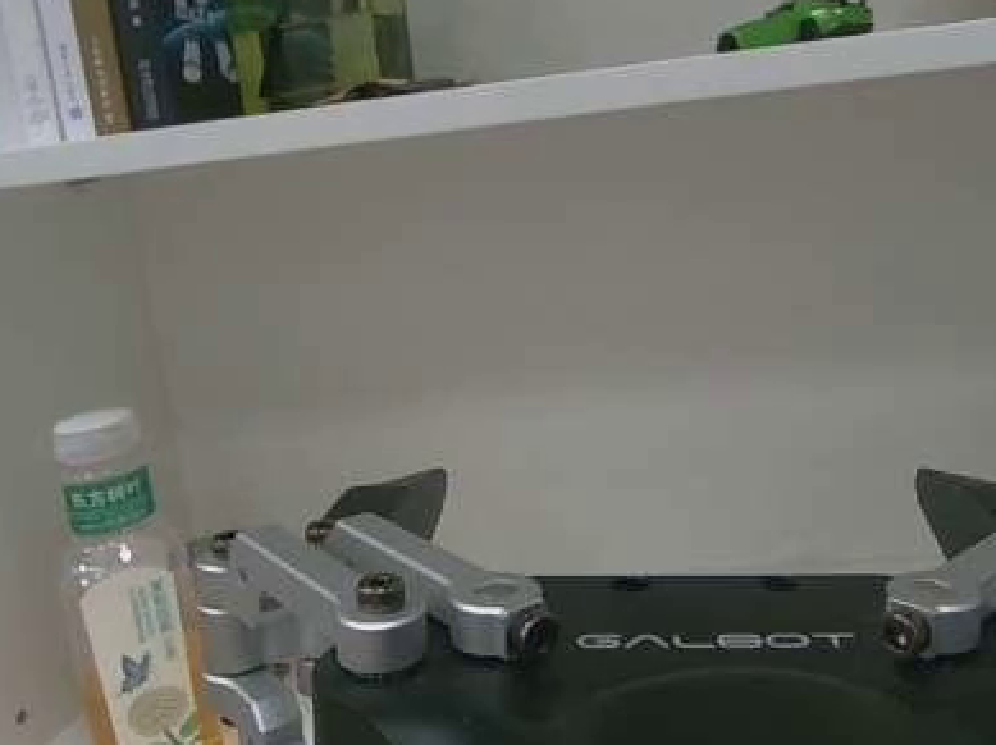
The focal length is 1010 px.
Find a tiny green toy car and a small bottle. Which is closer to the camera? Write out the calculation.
Tiny green toy car: at (807, 19), depth ≈ 47.2 cm
Small bottle: at (157, 741), depth ≈ 52.2 cm
Comparison: 47.2 < 52.2
Closer: tiny green toy car
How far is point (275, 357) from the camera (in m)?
0.73
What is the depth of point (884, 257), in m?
0.66
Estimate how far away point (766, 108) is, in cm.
65.9
